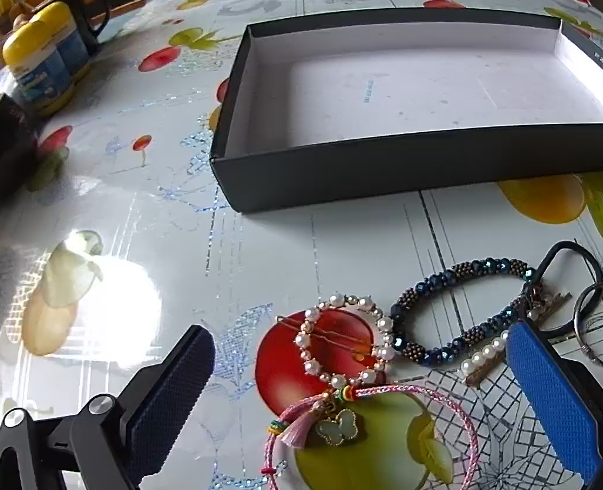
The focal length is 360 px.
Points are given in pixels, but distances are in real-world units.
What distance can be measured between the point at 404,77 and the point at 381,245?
14.8 centimetres

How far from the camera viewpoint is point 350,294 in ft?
0.518

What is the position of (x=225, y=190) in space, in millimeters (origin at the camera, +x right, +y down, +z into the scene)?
(-38, -27, 176)

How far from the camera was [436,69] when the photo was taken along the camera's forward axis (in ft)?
0.800

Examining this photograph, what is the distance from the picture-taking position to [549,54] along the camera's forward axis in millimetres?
250

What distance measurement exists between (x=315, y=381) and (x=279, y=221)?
8.5cm

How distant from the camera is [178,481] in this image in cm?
12.1

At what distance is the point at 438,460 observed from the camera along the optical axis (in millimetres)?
112

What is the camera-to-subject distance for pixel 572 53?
0.739ft

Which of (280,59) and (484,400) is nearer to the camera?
(484,400)

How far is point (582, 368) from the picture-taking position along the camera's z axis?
0.227 feet

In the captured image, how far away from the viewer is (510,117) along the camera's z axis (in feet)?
0.667

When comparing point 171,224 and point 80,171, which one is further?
point 80,171

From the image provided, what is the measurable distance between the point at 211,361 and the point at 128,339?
0.249 ft

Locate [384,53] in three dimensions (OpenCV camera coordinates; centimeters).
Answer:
(6.5, -15.9, 26.5)

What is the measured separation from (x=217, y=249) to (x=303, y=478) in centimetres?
11.6

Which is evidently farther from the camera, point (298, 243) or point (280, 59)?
point (280, 59)

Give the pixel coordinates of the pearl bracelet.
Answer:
(346, 343)
